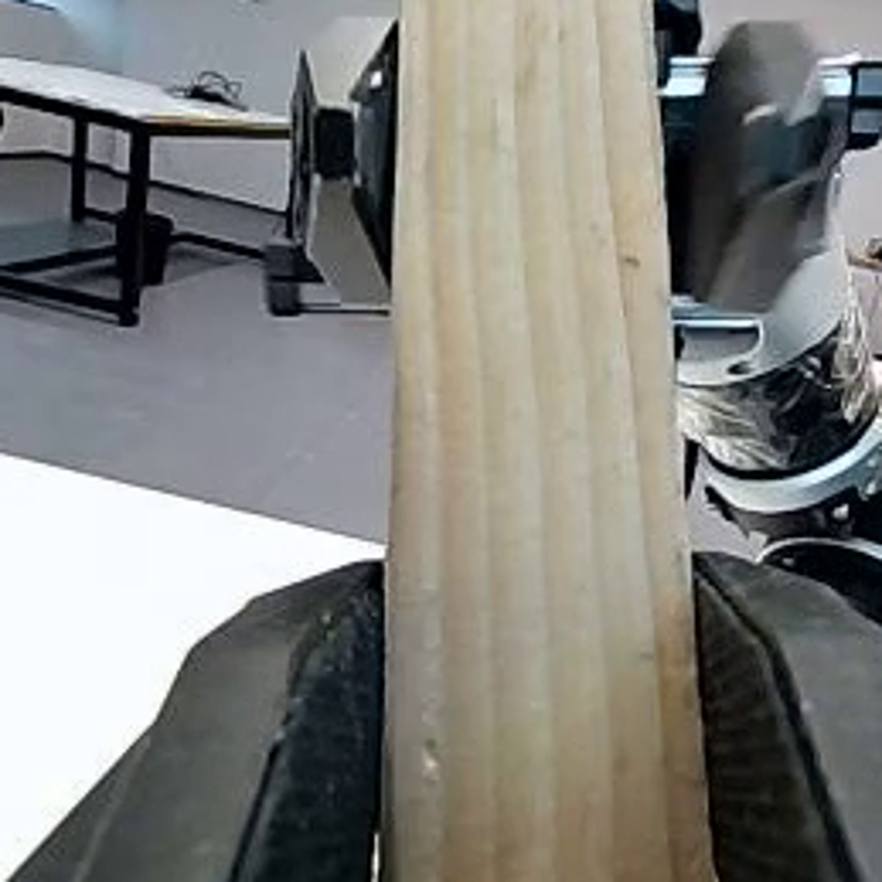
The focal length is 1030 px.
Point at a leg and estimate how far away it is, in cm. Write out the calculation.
Position in the image: (546, 485)
Endpoints: (390, 520), (682, 502)
Apparent size = √((682 − 390)² + (520 − 502)²) = 293 px
True size ≈ 2.7 cm
Distance = focal length × true size / apparent size = 1030 × 2.7 / 293 = 9.5 cm
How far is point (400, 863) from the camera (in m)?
0.083
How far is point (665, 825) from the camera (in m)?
0.083
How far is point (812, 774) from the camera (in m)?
0.062
